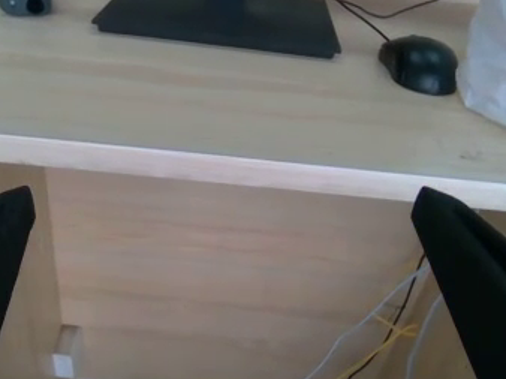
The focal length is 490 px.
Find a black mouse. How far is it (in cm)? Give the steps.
Position in the image: (419, 60)
Endpoints: (381, 62), (456, 67)
Apparent size = sqrt((456 - 381)^2 + (67 - 62)^2) = 75 px
Real size ≈ 5.8 cm
Depth = focal length * real size / apparent size = 490 * 5.8 / 75 = 37.9 cm
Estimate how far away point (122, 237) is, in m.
0.874
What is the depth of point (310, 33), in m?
0.447
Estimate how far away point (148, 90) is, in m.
0.345
